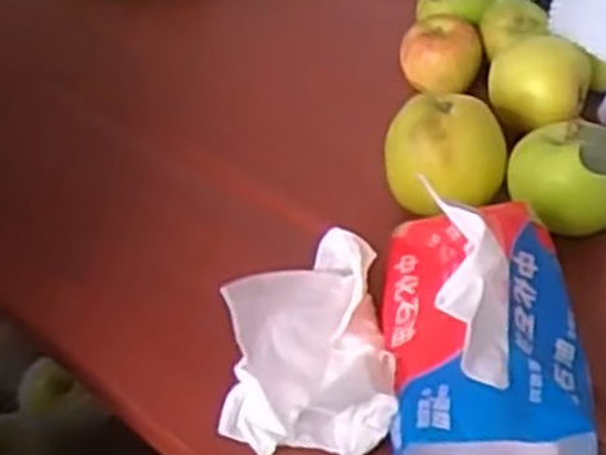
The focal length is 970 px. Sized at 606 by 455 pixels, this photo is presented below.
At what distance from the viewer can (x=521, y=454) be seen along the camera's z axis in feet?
1.372

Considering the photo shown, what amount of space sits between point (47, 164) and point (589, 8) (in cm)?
35.5

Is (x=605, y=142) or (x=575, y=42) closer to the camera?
(x=605, y=142)

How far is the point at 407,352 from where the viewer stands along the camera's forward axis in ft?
1.556

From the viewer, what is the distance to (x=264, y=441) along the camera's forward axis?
48.5 cm

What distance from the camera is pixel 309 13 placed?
0.815m

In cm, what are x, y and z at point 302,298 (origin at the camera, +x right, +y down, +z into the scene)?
(0.0, 3.6, 50.2)

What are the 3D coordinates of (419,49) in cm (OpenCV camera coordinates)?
(8.0, -12.3, 66.5)

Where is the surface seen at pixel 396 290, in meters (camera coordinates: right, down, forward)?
(0.050, 0.033, 0.515)

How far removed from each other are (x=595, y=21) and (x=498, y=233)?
20.3cm

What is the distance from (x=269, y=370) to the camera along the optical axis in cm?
48.7

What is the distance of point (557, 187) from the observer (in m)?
0.537

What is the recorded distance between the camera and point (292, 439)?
48.1cm

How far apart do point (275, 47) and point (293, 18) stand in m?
0.047

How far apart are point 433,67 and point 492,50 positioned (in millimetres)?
45

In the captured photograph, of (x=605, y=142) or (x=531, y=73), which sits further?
(x=531, y=73)

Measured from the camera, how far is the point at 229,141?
0.685m

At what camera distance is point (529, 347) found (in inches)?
17.92

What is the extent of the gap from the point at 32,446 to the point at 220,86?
32.8cm

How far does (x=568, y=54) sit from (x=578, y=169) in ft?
0.377

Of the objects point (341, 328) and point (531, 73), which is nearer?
point (341, 328)
